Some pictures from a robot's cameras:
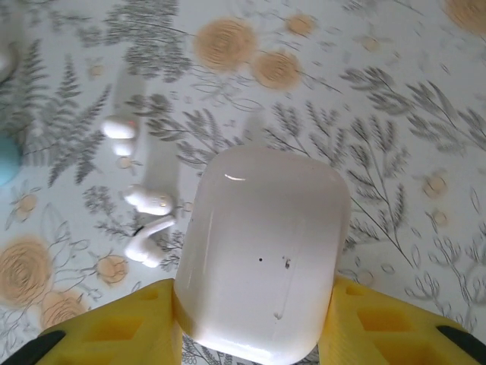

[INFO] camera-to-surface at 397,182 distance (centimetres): 17.3
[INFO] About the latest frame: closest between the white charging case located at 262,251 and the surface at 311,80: white charging case located at 262,251
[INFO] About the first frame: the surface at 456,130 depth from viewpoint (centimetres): 17.7
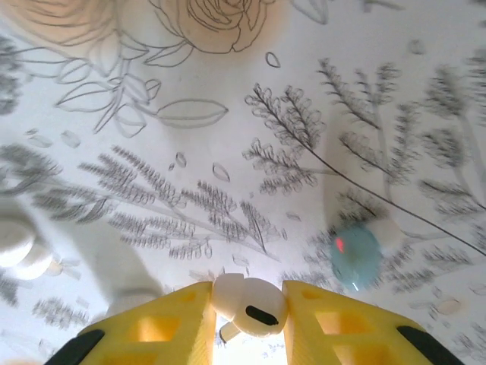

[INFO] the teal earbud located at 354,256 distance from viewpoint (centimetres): 9.4
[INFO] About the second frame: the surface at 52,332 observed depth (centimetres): 13.5
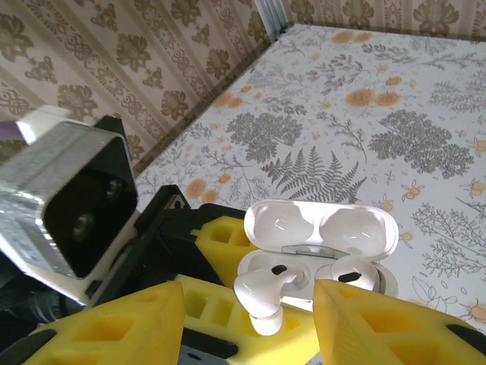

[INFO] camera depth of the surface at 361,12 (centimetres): 55.7
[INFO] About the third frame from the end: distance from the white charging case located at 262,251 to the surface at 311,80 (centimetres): 14.9
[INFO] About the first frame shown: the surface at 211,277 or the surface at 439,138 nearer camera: surface at 211,277
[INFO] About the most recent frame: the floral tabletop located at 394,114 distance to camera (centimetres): 42.3
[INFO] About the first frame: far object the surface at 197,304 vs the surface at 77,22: surface at 77,22
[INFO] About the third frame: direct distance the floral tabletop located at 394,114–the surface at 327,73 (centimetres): 16.3
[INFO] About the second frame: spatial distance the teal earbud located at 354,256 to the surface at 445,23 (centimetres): 6.8
